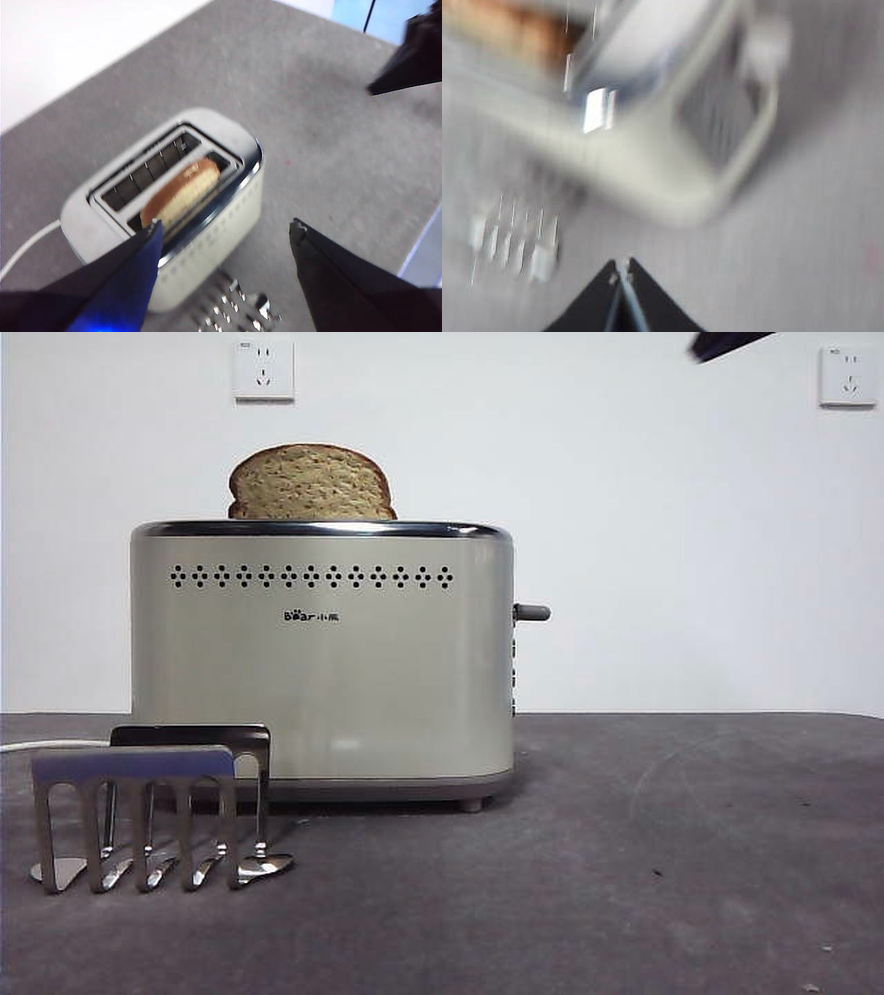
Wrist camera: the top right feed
depth check: the toaster @ 625,79 vs pixel 836,130, which is farther

pixel 836,130

Estimate the distance from the camera to pixel 615,160. (Unit: inches) Digits only.

12.0

Which of pixel 825,40 and pixel 809,293 is the camera farther from?

pixel 825,40

How much distance separates the camera from pixel 537,124, in inches? Digits only.

12.2

Is pixel 656,67 set back farther from the camera than pixel 667,154? Return a boolean.

false

Please estimate how far pixel 615,160 lies from the toaster @ 625,79. (Unit: inches) Digits only.

2.5

